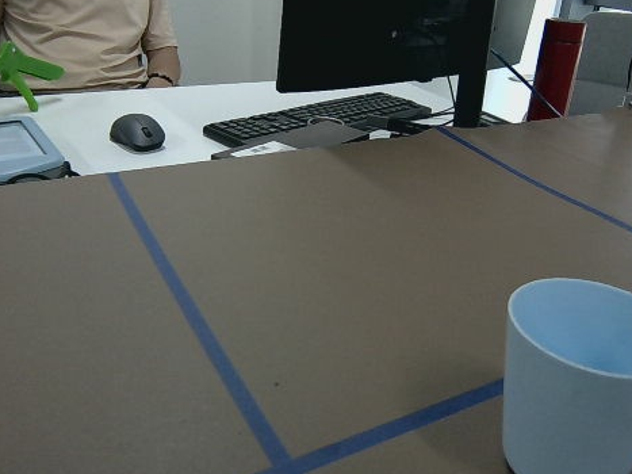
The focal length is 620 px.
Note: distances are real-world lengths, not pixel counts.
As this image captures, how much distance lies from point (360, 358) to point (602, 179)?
17.29 inches

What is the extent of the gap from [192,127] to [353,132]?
12.75 inches

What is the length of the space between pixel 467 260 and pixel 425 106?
80.2cm

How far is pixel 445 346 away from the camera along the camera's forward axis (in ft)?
1.296

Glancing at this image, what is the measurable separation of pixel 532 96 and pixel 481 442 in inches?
31.54

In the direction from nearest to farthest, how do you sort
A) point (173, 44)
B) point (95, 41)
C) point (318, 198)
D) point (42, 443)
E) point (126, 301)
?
point (42, 443), point (126, 301), point (318, 198), point (95, 41), point (173, 44)

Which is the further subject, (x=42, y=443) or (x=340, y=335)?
(x=340, y=335)

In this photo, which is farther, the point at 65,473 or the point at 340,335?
the point at 340,335

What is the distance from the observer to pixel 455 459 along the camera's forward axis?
31.3 cm

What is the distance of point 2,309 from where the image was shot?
0.408 meters

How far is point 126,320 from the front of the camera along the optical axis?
404 millimetres

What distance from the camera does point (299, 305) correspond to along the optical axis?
16.85 inches

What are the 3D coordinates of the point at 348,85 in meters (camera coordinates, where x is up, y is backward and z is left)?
(0.207, -0.845, -0.044)

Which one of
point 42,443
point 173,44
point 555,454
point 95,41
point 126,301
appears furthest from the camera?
point 173,44

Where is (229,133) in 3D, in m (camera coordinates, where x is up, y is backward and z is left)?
(0.167, -1.004, 0.139)

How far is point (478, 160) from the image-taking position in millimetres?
708

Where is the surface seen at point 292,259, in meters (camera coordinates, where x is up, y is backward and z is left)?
(-0.017, -0.482, 0.018)

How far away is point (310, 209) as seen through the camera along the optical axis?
0.567 meters

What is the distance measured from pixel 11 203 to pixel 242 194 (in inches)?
7.74

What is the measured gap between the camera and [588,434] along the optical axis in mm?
265

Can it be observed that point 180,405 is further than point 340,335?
No

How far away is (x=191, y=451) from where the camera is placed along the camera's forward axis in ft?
1.019

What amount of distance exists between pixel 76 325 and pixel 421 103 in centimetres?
100.7
